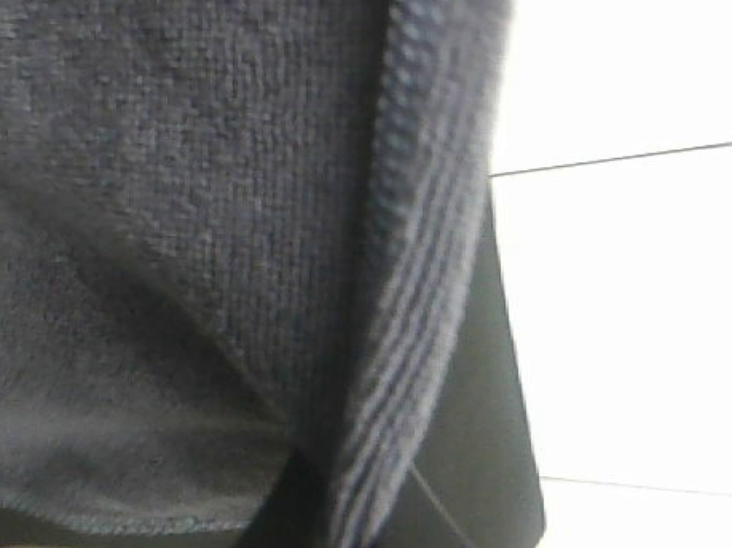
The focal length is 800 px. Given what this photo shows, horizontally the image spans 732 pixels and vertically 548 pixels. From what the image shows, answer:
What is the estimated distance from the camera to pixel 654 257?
716mm

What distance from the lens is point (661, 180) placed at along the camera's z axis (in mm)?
678

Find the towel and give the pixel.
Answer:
[117,163]

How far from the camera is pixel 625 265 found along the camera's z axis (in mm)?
737

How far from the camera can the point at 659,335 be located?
2.477 feet

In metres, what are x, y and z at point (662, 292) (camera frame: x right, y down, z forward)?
(0.267, 0.017, 0.730)

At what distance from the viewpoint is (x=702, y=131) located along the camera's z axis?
63.4cm

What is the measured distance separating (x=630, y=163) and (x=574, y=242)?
0.10m

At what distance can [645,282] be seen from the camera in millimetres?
735

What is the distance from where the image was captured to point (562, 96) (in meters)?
0.69

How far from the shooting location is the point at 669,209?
0.69m

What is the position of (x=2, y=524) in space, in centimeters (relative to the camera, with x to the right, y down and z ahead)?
(-17.3, 12.0, 37.7)
